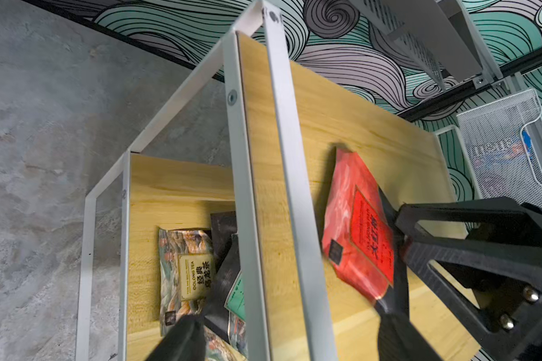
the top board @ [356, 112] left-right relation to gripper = right
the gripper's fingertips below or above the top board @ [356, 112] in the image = below
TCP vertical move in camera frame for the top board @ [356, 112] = up
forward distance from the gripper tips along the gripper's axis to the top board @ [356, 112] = 15.5 cm
